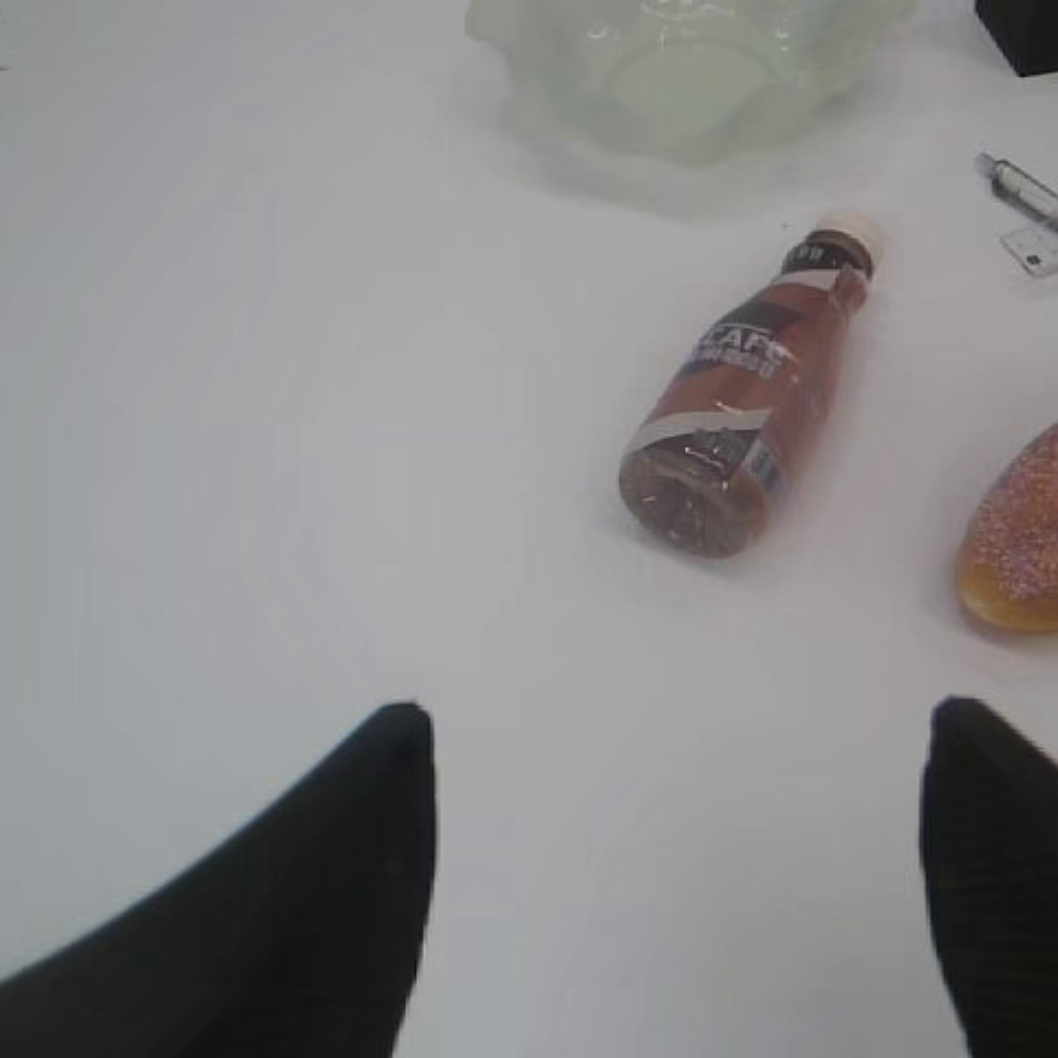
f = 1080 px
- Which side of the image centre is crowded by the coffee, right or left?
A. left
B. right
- B. right
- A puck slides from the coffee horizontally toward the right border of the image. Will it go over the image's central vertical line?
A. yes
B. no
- B. no
